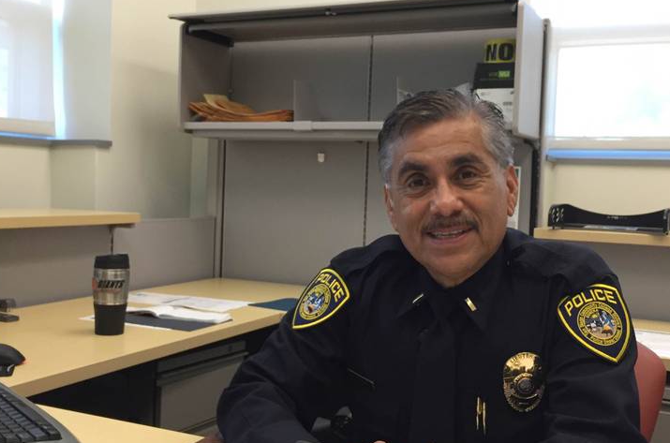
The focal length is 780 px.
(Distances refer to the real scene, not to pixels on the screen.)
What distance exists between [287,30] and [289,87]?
0.24 metres

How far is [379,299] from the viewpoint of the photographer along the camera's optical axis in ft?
4.38

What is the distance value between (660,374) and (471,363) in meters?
0.34

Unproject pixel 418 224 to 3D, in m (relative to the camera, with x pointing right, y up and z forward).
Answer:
(0.14, 0.00, 1.27)

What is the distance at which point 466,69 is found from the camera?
2.88m

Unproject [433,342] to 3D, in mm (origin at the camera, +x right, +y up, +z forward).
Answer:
(156, -192, 1226)

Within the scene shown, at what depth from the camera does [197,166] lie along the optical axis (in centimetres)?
342

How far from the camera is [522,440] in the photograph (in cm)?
120

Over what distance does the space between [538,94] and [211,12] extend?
3.96 ft

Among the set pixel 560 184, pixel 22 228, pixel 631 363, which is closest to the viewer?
pixel 631 363

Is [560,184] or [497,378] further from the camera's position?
[560,184]

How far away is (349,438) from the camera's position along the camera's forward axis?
1.35 m

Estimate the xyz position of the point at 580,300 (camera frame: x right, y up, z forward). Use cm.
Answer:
(38, -12, 120)

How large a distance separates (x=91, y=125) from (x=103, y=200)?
29 cm

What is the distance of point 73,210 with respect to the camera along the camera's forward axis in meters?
2.83

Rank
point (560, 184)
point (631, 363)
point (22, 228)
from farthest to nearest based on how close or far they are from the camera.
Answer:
1. point (560, 184)
2. point (22, 228)
3. point (631, 363)

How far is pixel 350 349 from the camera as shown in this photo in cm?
135

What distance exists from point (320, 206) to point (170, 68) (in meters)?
0.86

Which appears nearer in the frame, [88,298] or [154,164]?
[88,298]

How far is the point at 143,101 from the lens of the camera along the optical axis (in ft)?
10.2

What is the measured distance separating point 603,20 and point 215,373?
5.93ft

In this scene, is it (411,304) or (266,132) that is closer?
(411,304)

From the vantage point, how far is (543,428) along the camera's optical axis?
3.88 feet
